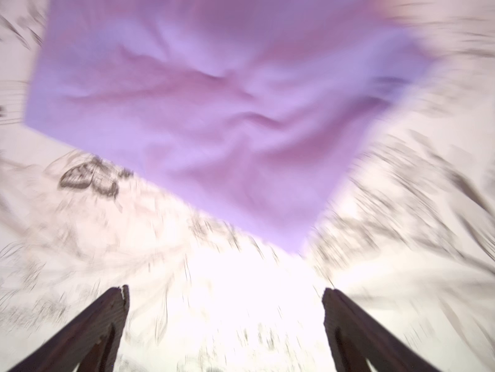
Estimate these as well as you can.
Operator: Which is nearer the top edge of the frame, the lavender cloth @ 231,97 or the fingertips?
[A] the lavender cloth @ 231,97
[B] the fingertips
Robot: [A] the lavender cloth @ 231,97
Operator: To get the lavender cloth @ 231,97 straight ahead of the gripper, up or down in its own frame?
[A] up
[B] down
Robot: [A] up
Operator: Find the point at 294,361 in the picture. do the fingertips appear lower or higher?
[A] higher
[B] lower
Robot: [A] higher
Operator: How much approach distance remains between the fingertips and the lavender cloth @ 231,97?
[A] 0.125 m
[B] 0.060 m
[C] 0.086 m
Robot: [A] 0.125 m
